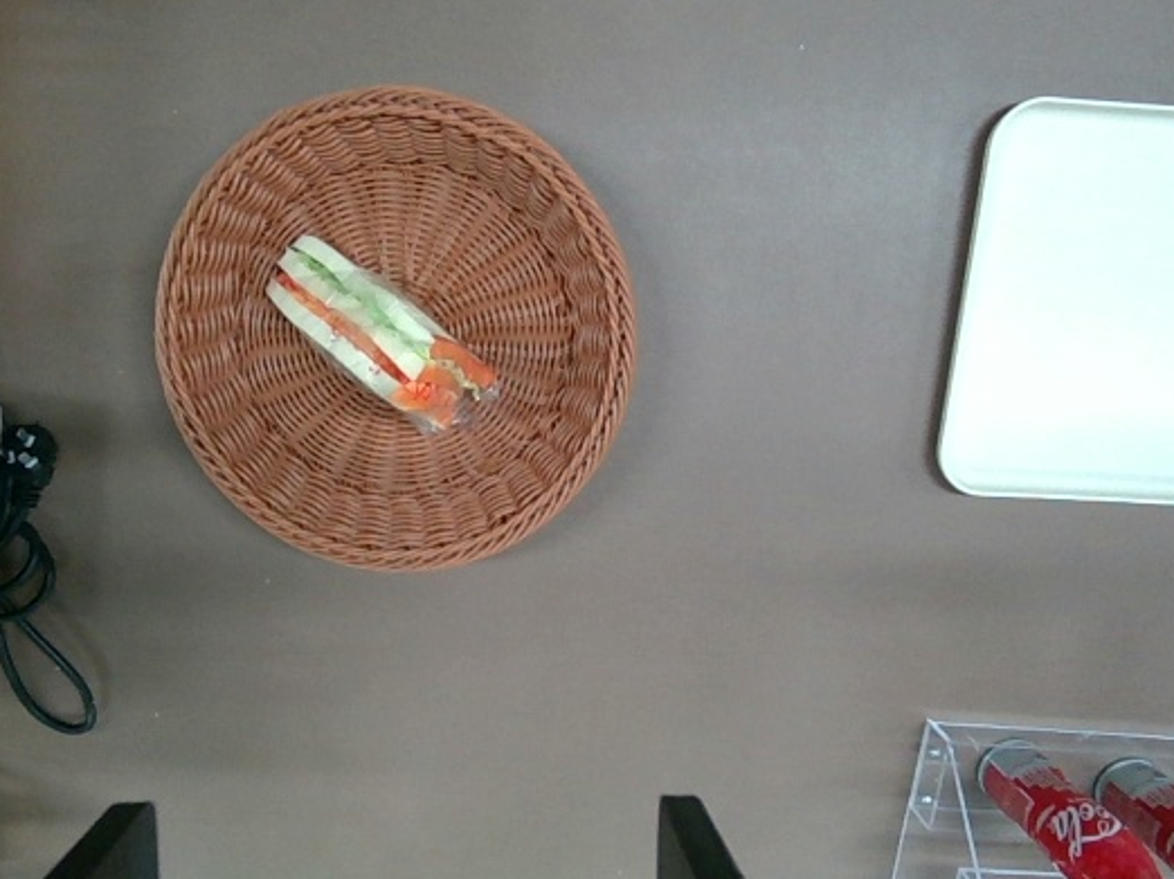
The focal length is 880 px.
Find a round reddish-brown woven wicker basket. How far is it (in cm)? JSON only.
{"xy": [257, 230], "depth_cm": 55.2}
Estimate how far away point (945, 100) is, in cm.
56.6
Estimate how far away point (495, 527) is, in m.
0.566
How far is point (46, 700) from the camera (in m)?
0.629
